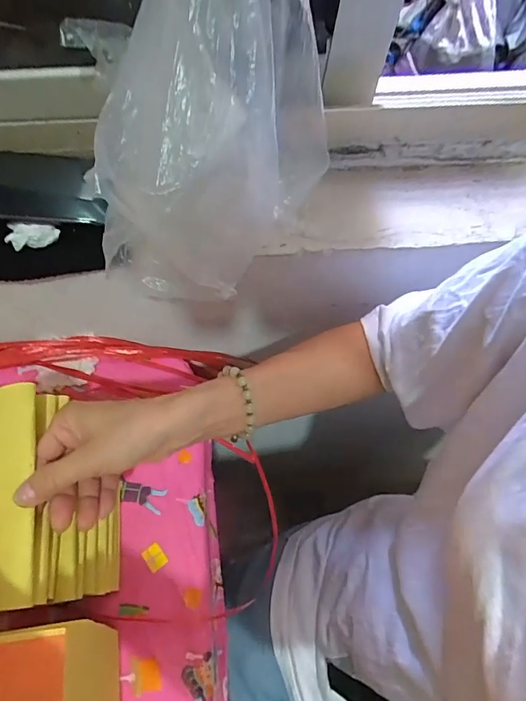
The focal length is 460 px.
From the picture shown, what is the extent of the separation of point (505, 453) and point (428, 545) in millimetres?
166

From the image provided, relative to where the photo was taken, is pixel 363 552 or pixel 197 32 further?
pixel 363 552

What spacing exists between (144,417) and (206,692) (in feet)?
0.780

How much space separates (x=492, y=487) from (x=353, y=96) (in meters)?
0.361

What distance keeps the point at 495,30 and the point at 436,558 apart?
1.242m

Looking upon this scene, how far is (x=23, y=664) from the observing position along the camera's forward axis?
243 mm

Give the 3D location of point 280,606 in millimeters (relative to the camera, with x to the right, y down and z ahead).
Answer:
(17, 292, 517)

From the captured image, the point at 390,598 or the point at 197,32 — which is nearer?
the point at 197,32

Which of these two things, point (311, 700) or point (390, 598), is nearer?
point (390, 598)

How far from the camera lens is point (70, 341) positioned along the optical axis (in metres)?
0.479

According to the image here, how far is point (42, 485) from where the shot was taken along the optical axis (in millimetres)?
297

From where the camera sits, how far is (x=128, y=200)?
25.8 cm

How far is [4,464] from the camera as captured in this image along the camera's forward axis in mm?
322

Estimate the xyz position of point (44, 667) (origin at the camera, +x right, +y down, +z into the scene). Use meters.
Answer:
(-0.126, 0.183, 0.244)

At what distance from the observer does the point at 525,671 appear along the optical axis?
214 millimetres

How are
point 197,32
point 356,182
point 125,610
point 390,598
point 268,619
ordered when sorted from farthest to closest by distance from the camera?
1. point 268,619
2. point 356,182
3. point 390,598
4. point 125,610
5. point 197,32

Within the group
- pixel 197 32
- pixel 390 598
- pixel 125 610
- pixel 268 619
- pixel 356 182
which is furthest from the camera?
pixel 268 619

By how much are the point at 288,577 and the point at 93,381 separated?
318 millimetres

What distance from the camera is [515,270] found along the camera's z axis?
301mm

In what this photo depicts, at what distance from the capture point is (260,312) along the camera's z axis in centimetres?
50.0

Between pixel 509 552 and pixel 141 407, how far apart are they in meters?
0.230

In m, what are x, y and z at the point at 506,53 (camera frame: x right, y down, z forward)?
(0.573, -0.709, 1.211)

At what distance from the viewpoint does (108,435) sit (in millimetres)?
308
